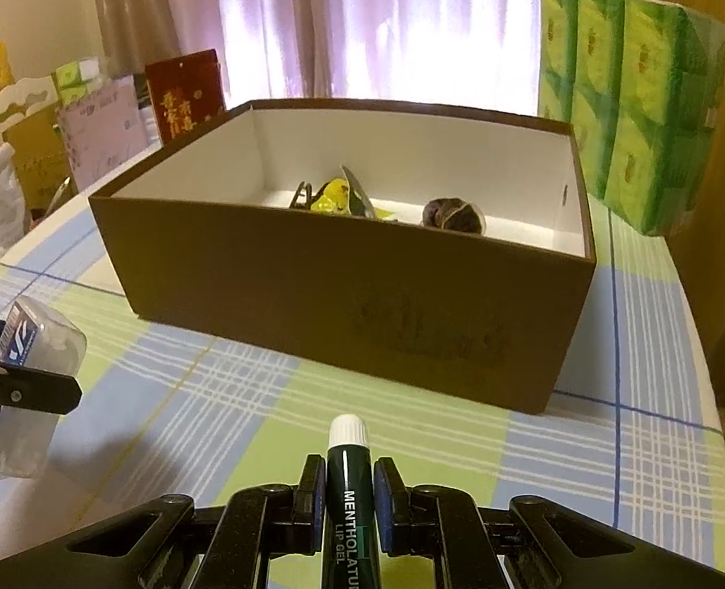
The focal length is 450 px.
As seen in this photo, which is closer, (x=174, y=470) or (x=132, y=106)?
(x=174, y=470)

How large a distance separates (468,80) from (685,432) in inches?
53.26

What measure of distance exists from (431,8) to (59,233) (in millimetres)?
1259

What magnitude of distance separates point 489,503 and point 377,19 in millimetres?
1508

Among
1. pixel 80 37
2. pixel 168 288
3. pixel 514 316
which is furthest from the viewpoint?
pixel 80 37

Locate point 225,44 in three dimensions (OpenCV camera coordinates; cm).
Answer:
(-48.5, -93.7, 146.2)

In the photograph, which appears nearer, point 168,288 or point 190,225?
point 190,225

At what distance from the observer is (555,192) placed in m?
0.417

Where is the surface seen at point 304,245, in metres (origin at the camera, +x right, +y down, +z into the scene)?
(-0.032, -0.027, 0.254)

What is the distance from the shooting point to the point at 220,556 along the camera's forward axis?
6.2cm

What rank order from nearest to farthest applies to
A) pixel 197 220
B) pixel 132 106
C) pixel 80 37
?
pixel 197 220, pixel 132 106, pixel 80 37

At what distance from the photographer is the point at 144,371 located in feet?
1.040

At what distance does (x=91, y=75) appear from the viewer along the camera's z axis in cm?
121.9

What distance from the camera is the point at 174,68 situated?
54.5 cm

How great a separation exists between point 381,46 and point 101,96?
0.899 metres

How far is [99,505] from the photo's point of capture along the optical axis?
0.224 metres

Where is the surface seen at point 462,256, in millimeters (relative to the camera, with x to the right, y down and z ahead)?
(49, -19, 223)

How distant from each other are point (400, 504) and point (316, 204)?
1.275 ft

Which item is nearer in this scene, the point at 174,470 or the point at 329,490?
the point at 329,490

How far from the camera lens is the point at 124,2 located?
1.478 meters

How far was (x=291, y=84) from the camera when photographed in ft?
4.887

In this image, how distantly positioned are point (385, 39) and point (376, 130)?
1152 millimetres

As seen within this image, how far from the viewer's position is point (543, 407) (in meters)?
0.265
